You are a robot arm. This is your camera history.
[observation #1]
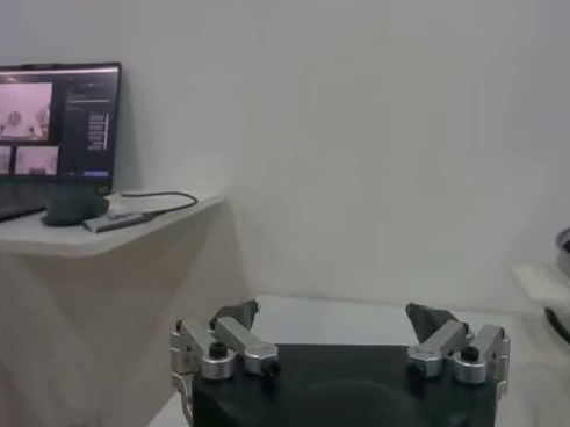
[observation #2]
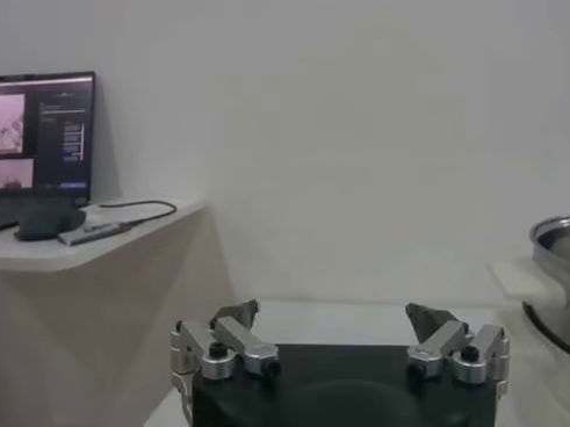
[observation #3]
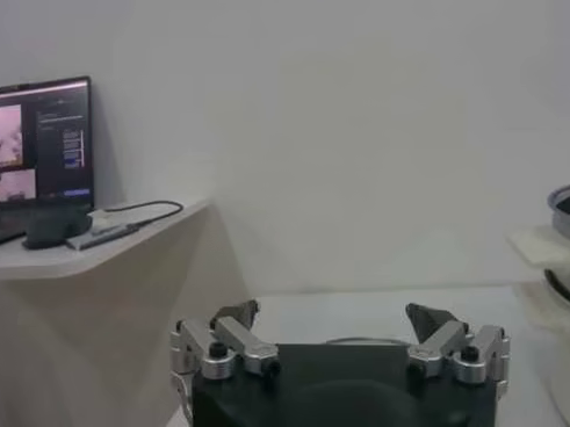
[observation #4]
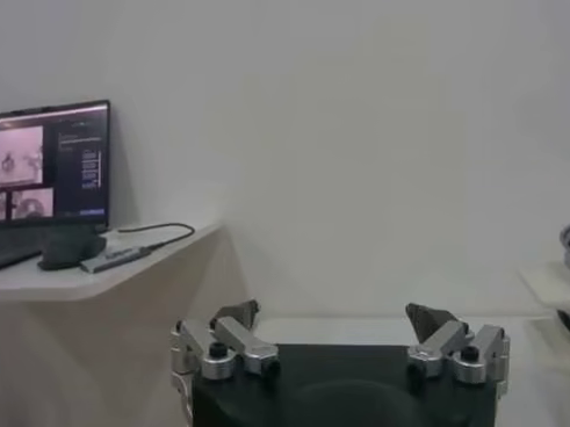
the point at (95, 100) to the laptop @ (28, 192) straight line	23 centimetres
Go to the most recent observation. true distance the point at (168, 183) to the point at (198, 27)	30 centimetres
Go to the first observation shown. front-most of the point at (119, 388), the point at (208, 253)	the point at (208, 253)
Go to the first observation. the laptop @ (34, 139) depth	83 centimetres
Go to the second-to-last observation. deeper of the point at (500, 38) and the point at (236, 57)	the point at (236, 57)
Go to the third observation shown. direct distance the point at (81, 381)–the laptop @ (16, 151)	54 centimetres
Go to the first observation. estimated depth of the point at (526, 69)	58 centimetres
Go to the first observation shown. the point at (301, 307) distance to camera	71 centimetres
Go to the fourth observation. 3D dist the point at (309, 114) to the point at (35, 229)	58 centimetres
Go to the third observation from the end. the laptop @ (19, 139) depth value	81 centimetres
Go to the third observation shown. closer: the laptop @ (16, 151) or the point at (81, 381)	the laptop @ (16, 151)
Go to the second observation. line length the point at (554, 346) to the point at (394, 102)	46 centimetres
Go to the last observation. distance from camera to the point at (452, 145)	63 centimetres
